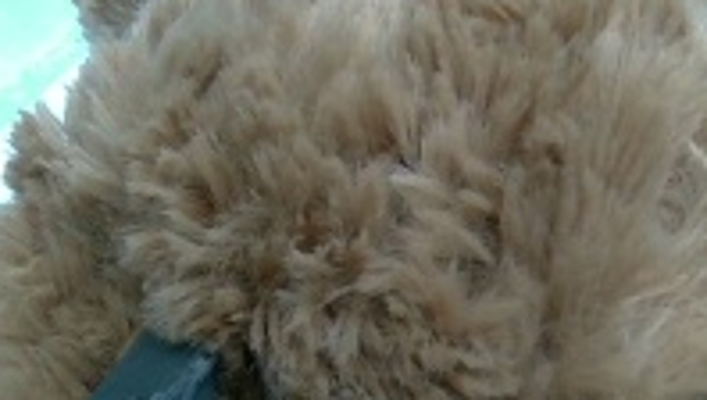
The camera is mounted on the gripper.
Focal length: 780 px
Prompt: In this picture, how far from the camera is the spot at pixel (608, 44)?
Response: 8 centimetres

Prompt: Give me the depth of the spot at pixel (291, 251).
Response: 8 centimetres

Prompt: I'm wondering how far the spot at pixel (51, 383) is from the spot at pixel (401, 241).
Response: 4 centimetres

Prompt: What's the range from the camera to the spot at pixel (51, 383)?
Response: 9 centimetres

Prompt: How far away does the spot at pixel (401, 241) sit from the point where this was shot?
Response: 7 centimetres

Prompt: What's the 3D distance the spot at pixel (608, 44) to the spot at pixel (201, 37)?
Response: 4 centimetres

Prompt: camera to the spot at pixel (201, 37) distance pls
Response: 9 centimetres

